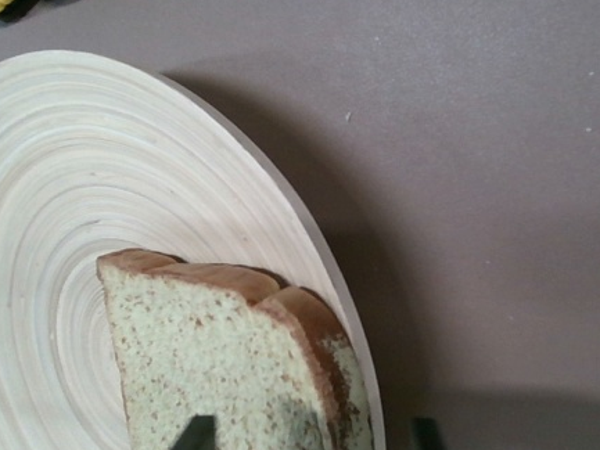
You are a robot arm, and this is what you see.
**Question:** Work out how far the spot at (135, 273) is from the camera's viewpoint. Report lengths in cm.
**Answer:** 23.0 cm

**Question:** Which is the closer of the two, the spot at (47, 33) or the bread @ (211, 357)?
**Answer:** the bread @ (211, 357)

**Question:** If you stretched a string from the spot at (560, 274) straight to the spot at (135, 273), how long would it be, in cm?
**Answer:** 16.6 cm

**Question:** Kindly provide the distance between the bread @ (211, 357) and the spot at (524, 89). Report lengths in cm.
**Answer:** 14.6 cm

**Question:** Tell me how far it is between the spot at (252, 367) and the spot at (47, 33). Report lengths in cm.
**Answer:** 21.6 cm

